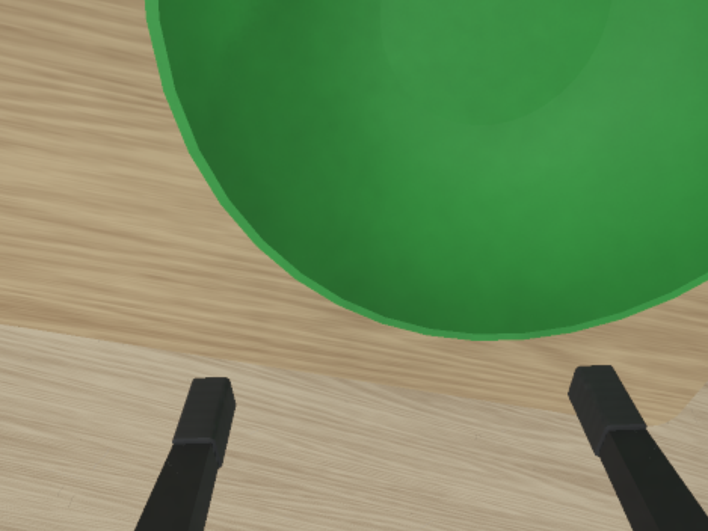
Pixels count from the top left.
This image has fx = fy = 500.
Compare the depth of point column 230, row 136 and the bowl at column 468, row 135. Which is farther?
1: point column 230, row 136
2: the bowl at column 468, row 135
2
Distance from camera to point column 91, row 426: does it exceed 0.5m?
1: Yes
2: No
2
Quick sanity check: point column 292, row 242 more than 0.25m out from the camera?
1: Yes
2: No
2
When you look at this picture and think about how far things are from the camera, which would you say is nearer, point column 20, row 64 or point column 344, row 445?
1: point column 344, row 445
2: point column 20, row 64
2
